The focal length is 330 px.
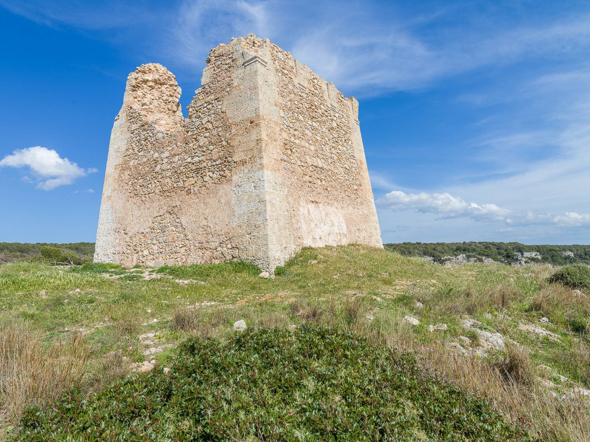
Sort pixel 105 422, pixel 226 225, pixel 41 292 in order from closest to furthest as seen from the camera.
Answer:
pixel 105 422
pixel 41 292
pixel 226 225

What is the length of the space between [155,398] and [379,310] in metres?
3.74

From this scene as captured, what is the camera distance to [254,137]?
9.65 meters

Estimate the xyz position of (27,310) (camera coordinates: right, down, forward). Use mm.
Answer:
(-4384, 1449, 5189)

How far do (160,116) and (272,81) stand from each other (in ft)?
16.6

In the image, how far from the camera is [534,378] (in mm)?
3298

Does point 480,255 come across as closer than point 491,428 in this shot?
No

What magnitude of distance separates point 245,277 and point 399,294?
3.74 m

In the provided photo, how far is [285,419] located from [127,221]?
1169 cm

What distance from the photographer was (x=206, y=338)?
3.82m

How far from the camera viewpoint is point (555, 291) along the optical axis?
7211mm

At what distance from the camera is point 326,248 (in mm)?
11220

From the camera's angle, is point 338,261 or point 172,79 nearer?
point 338,261

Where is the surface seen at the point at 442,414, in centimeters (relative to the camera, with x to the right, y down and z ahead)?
(99, 131, 242)

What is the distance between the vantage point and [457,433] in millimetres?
2192

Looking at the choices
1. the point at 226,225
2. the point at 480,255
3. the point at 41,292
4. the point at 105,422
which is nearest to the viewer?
the point at 105,422

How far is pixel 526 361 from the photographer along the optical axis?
345 centimetres

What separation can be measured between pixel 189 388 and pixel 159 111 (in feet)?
41.8

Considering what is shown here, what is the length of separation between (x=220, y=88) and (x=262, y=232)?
5.26 metres

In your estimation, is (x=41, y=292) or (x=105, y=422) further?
(x=41, y=292)

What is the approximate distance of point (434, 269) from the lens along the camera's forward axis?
35.4 ft

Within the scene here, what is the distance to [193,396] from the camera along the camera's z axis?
2.52 m

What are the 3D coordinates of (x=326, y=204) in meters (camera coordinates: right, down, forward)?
(1.09, -0.64, 12.14)
